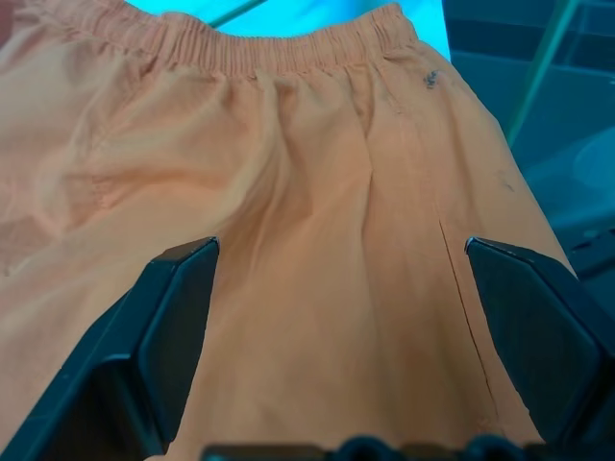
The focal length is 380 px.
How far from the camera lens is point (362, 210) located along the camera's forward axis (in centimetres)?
17.2

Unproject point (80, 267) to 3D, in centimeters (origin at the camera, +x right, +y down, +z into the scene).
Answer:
(-9.8, 1.5, 16.2)

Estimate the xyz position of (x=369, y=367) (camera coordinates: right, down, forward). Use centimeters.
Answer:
(2.3, 5.1, 14.2)

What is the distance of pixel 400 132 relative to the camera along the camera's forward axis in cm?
18.8

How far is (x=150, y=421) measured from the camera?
6.8 centimetres

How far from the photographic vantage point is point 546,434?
0.239ft

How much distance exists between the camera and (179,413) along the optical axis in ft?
0.25

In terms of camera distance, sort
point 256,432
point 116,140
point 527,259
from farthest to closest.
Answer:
point 116,140
point 256,432
point 527,259

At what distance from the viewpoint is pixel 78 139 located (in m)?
0.18

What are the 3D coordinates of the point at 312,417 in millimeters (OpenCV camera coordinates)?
(2, 67, 135)

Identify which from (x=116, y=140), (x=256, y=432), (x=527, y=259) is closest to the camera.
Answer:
(x=527, y=259)

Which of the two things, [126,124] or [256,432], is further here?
[126,124]

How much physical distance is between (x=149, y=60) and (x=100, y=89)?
0.104ft

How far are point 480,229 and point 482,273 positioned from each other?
70 millimetres

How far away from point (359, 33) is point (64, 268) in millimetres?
195

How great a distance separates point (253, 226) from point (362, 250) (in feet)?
0.16

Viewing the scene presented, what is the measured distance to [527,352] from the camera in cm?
8.1

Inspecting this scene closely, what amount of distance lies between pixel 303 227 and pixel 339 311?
4.3 centimetres

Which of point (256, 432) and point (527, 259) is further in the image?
point (256, 432)

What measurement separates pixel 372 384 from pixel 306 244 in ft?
0.21

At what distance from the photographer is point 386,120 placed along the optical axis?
0.19 metres

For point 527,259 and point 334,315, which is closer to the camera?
point 527,259

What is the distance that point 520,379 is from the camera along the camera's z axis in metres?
0.08
